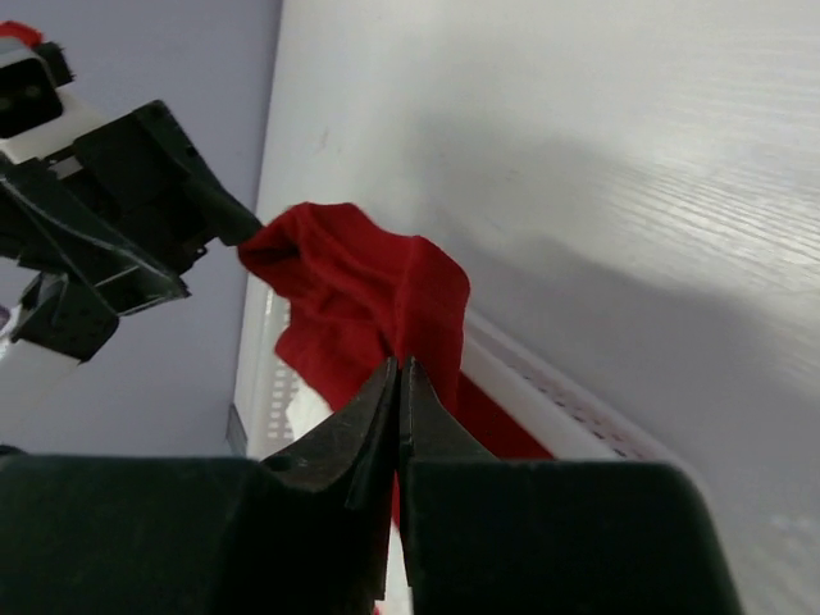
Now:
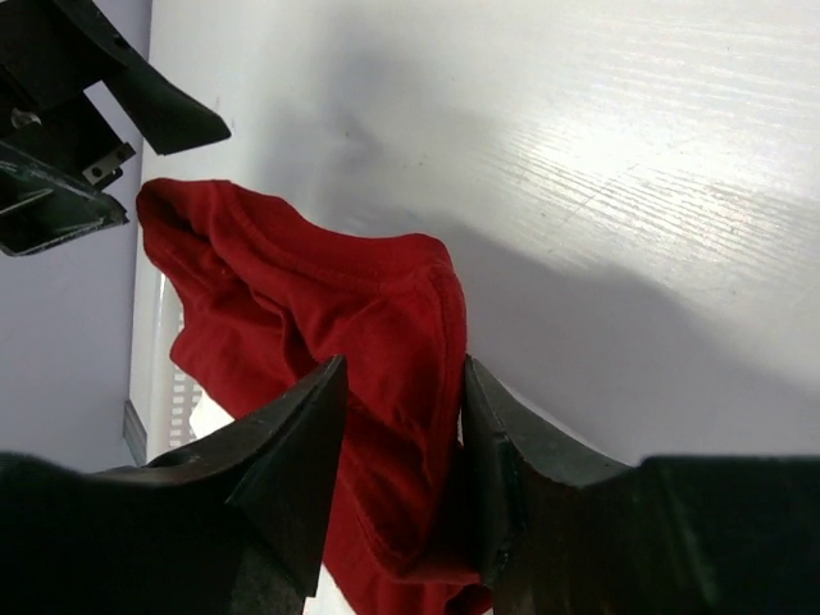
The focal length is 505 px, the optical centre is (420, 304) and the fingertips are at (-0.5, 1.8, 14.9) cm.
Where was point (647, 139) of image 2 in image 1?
[731, 143]
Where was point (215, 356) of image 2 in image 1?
[311, 349]
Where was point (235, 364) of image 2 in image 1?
[330, 357]
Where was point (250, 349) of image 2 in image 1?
[346, 343]
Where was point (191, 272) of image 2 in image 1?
[296, 283]
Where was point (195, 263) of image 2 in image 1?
[300, 275]
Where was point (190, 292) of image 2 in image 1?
[295, 298]
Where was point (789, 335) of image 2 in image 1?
out of view
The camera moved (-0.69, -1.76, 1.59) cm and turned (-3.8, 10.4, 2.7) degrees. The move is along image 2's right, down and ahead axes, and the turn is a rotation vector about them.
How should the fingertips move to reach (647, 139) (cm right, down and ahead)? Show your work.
Same point in image 1: (731, 143)
Lens distortion: small
With the camera's turn undone = (731, 143) rotated by (3.8, -10.4, -2.7) degrees = (614, 109)
Shift in x = 614 - 647 = -33 px
Pixels from centre = 614 - 420 = 194 px
Depth = (focal length * move right - pixels from centre * move ahead) / shift = (505 * (-0.69) - 194 * 1.59) / (-33) = (-348.45 - 308.46) / (-33) = -656.91 / (-33) = 19.9 cm
Right of the camera: about 9.1 cm
Down from the camera: about -6.6 cm
From the fingertips = (right, down, depth) - fingertips = (9.1, -6.6, 19.9) - (-0.5, 1.8, 14.9) = (9.6, -8.4, 5.0) cm
Would the fingertips close on that exact spot? no
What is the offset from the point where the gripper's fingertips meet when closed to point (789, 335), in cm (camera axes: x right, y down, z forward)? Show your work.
Same point in image 1: out of view, so can't triangulate
Estimated depth: about 17.5 cm
Right of the camera: about 13.0 cm
Down from the camera: about 1.1 cm
From the fingertips = (right, down, depth) - fingertips = (13.0, 1.1, 17.5) - (-0.5, 1.8, 14.9) = (13.5, -0.7, 2.6) cm
Would the fingertips close on that exact spot? no
